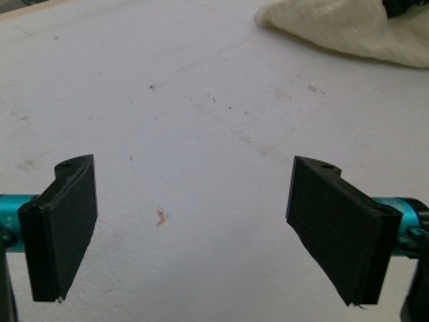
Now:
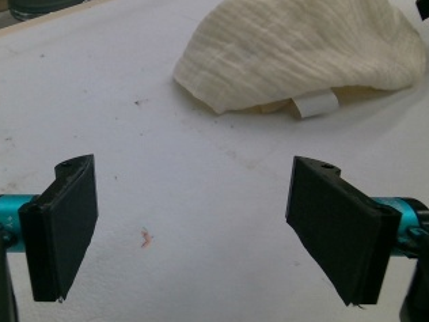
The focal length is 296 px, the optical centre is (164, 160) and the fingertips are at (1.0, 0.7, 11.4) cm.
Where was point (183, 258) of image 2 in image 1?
[198, 237]
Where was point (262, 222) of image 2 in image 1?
[277, 205]
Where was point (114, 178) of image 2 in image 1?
[130, 159]
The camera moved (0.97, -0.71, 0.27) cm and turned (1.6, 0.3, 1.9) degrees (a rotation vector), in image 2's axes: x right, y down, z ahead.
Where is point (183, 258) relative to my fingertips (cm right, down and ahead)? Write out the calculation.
In image 1: (198, 237)
Lens distortion: small
Without the rotation = (198, 237) rotated by (-1.6, -0.3, -1.9) degrees = (199, 245)
Shift in x = 199 − 183 = 16 px
Pixels from centre = 199 − 164 = 35 px
Depth = (focal length × move right − pixels from centre × move ahead) / shift = (296 × 0.97 − 35 × 0.27) / 16 = (287.12 − 9.45) / 16 = 277.67 / 16 = 17.4 cm
Right of the camera = (x − centre x) × depth / focal length = (183 − 164) × 17.4 / 296 = 1.1 cm
Down from the camera = (y − centre y) × depth / focal length = (258 − 160) × 17.4 / 296 = 5.8 cm
Offset = (right, down, depth) − fingertips = (1.1, 5.8, 17.4) − (1.0, 0.7, 11.4) = (0.1, 5.1, 6.0) cm
If I closed now, would that point be between the fingertips? no
